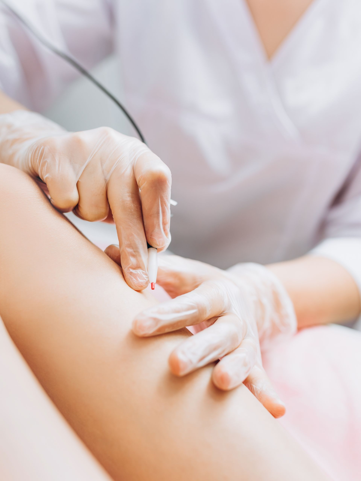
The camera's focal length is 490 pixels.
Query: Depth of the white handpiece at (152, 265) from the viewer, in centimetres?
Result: 30.9
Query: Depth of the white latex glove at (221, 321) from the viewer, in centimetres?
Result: 30.0
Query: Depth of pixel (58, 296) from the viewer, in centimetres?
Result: 28.7
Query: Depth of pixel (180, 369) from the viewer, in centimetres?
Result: 26.3
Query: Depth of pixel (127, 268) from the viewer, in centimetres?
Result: 31.1
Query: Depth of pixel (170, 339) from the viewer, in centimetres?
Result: 28.6
